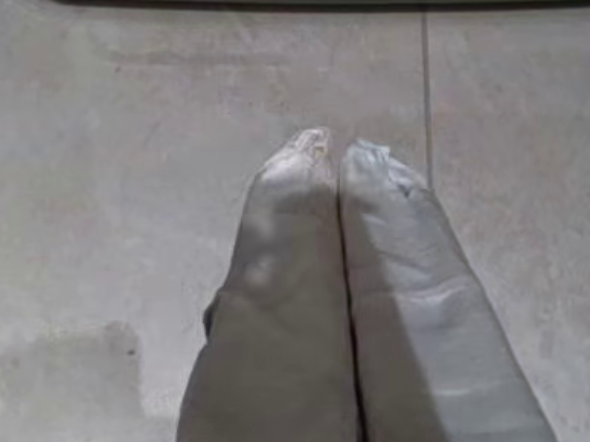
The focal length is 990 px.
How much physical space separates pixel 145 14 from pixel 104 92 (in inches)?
2.68

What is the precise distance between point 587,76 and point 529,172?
8.7 centimetres

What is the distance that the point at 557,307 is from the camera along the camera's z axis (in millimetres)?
697

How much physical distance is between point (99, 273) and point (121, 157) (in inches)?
3.33

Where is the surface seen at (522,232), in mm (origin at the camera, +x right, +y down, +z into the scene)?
(157, 8, 710)

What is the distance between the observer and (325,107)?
2.390ft

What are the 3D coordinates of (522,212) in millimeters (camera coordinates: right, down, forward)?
(157, -6, 714)

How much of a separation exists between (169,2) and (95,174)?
0.469 ft

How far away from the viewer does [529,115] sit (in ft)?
2.41

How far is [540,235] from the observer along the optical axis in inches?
27.96

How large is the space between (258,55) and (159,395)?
254 mm

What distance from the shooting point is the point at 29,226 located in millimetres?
691

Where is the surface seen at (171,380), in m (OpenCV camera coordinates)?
(-0.084, 0.106, 0.671)

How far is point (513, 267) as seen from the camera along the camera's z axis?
704 millimetres

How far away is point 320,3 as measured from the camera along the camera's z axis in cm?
72.7

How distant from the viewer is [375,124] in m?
0.73

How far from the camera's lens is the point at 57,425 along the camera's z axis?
2.156ft
